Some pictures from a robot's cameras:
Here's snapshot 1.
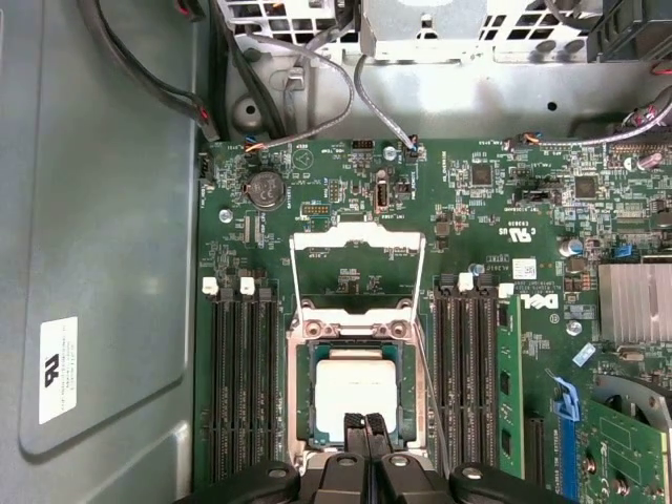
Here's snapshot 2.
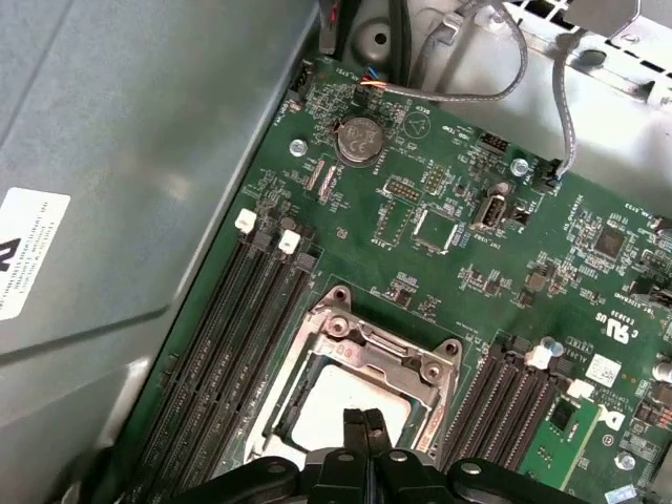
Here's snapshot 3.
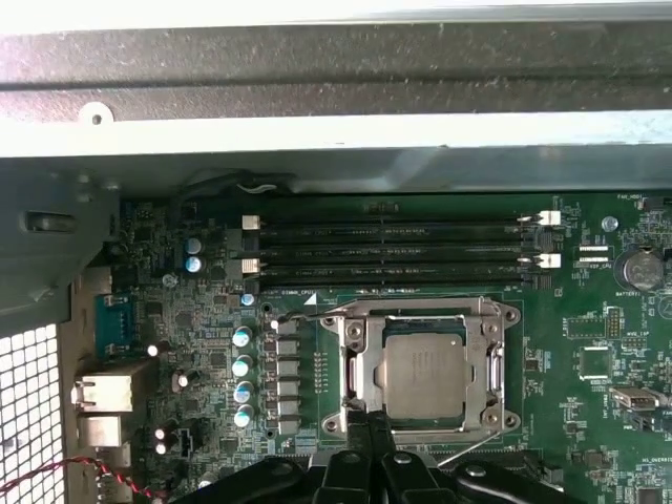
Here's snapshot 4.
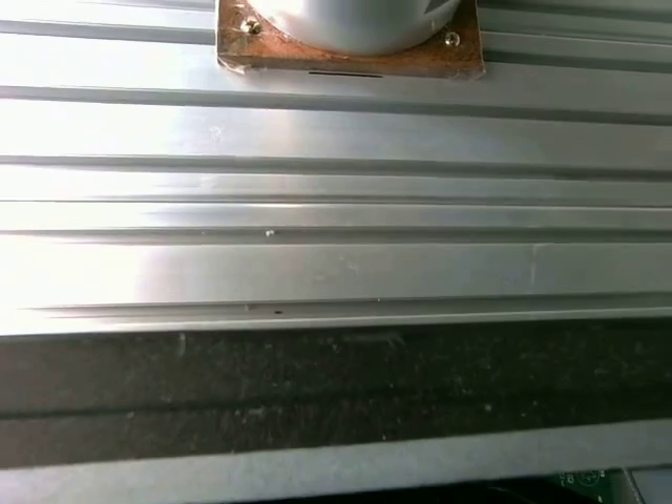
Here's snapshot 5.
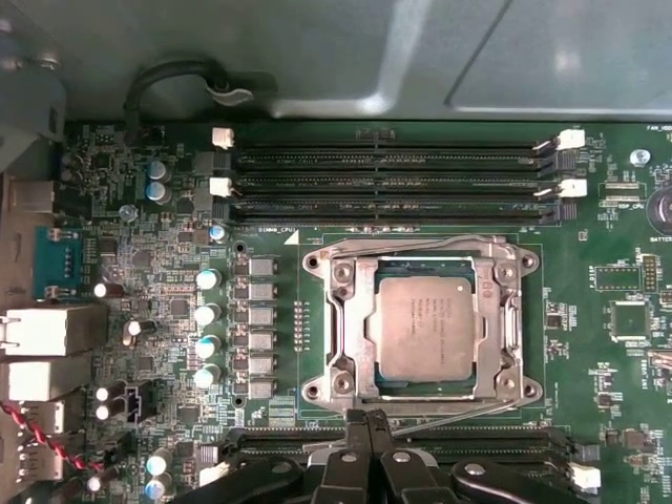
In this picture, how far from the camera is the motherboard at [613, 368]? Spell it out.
One hundred eighty millimetres.
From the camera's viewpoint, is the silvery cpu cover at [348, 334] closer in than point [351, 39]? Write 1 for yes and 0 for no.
0
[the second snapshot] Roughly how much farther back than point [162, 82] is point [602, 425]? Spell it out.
Eighty-two millimetres.
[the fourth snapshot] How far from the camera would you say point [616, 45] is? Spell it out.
Two hundred eighty-two millimetres.
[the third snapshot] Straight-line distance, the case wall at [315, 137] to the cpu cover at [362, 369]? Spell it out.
One hundred sixty-two millimetres.
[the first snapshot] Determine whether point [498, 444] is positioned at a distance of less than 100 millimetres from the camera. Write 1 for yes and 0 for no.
0
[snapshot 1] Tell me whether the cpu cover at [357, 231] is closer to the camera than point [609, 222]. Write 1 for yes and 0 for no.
1
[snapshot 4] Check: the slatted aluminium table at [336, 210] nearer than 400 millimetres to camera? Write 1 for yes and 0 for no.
1
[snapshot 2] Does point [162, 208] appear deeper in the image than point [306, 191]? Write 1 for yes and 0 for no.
0
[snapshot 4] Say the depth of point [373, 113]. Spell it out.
Two hundred forty-seven millimetres.
